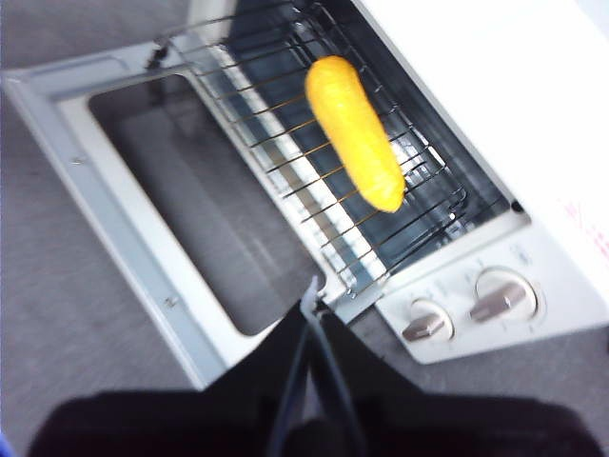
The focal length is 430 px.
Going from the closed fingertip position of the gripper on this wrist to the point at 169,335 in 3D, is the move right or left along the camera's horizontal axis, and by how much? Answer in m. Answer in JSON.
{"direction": "left", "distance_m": 0.094}

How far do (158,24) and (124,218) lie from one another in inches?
9.57

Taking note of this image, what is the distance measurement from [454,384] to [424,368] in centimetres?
3.3

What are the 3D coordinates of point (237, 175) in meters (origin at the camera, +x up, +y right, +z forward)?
(0.048, -0.070, 0.404)

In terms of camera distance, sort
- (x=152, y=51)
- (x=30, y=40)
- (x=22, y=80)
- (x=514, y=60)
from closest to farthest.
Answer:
(x=514, y=60), (x=22, y=80), (x=152, y=51), (x=30, y=40)

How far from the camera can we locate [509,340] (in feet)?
0.909

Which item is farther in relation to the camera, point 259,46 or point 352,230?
point 259,46

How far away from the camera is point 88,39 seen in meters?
0.399

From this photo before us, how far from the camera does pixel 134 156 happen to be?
14.60 inches

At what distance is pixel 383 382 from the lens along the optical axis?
83 mm

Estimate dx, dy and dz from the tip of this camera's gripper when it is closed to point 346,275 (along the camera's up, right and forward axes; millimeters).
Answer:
(-16, 30, 233)

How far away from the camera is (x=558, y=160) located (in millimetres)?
241

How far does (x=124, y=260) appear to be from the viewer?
0.953 ft

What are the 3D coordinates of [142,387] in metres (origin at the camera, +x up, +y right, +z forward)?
(-0.113, -0.120, 0.305)

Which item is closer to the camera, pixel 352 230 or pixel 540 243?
pixel 540 243

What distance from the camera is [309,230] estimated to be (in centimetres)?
38.0

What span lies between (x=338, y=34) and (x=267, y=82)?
87mm

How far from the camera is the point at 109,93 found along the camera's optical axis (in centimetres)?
36.6

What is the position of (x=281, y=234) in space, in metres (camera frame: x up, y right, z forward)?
(-0.007, -0.029, 0.397)

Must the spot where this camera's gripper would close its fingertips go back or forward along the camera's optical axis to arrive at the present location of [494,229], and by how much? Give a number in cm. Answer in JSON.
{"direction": "forward", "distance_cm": 11.3}

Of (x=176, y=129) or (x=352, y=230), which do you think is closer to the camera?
(x=352, y=230)

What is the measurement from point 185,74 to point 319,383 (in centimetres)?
39.0

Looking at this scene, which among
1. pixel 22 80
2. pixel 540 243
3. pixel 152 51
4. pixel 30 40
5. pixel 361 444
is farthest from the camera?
pixel 30 40

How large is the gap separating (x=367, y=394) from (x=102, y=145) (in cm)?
30.9

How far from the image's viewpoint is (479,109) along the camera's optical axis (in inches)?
9.26

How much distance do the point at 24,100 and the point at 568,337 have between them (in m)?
0.565

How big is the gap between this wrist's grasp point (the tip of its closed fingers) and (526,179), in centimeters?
15.6
